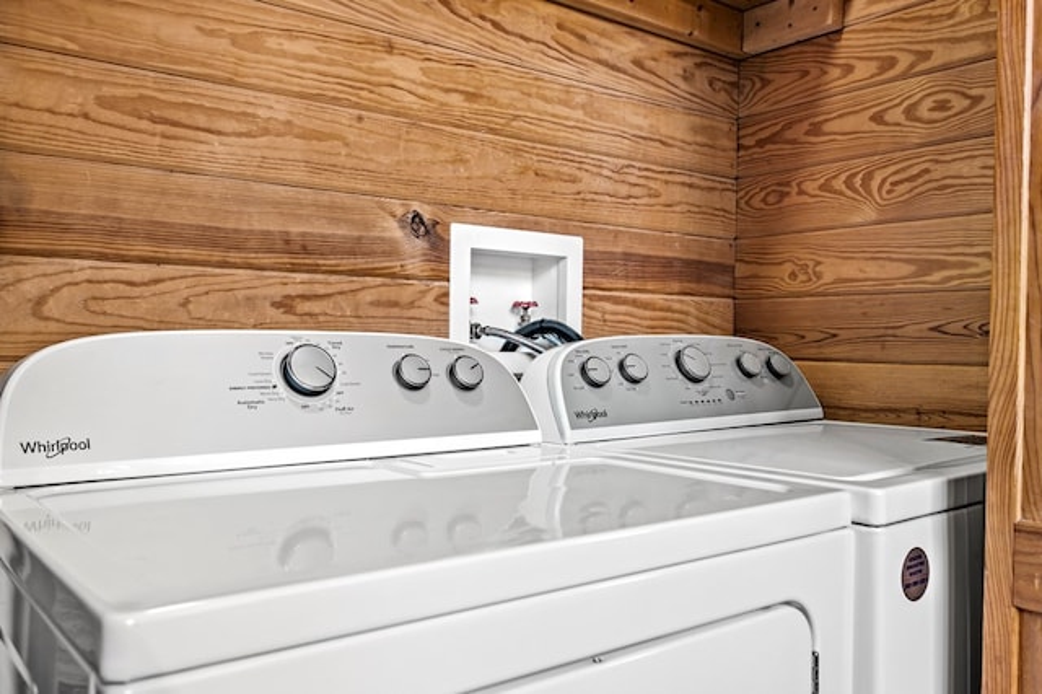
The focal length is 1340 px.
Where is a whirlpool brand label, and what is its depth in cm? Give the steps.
Position in the image: (56, 447)
Endpoints: (21, 450), (90, 445)
Apparent size = √((90 - 21)² + (450 - 445)²) = 69 px
True size ≈ 9.3 cm
Depth = focal length · true size / apparent size = 1340 · 9.3 / 69 = 180.6 cm
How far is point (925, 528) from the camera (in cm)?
186.8
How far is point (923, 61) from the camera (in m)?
2.592
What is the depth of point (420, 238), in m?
2.425
